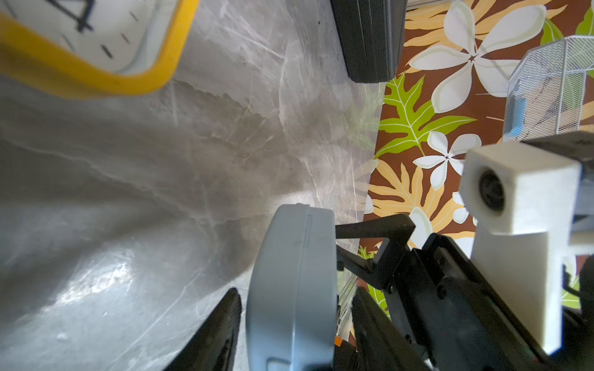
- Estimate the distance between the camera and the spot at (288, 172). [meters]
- ~0.214 m
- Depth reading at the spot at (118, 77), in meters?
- ~0.056 m
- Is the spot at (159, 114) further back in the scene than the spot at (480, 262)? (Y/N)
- N
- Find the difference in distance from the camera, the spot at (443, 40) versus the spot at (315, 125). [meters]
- ~0.301 m
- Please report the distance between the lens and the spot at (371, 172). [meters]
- ~0.640 m
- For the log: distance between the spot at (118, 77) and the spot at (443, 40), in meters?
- ~0.738 m
